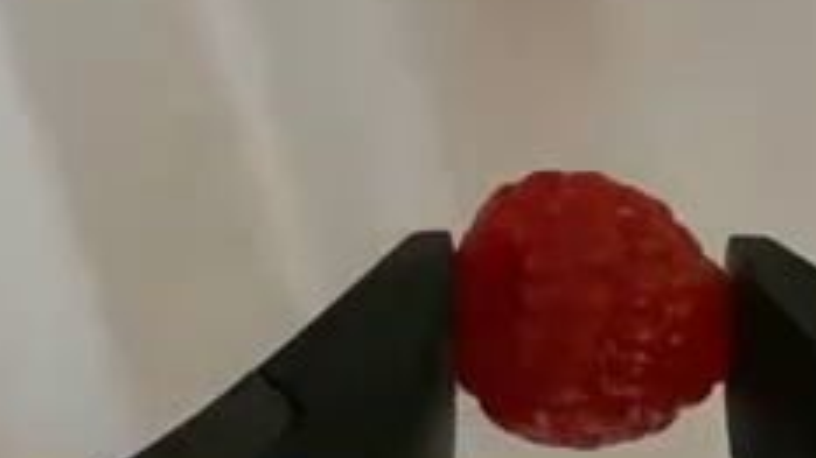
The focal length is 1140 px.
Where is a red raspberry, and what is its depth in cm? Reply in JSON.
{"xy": [590, 284], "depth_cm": 9.6}
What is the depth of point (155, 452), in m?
0.066
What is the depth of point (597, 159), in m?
0.260
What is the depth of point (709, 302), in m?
0.098
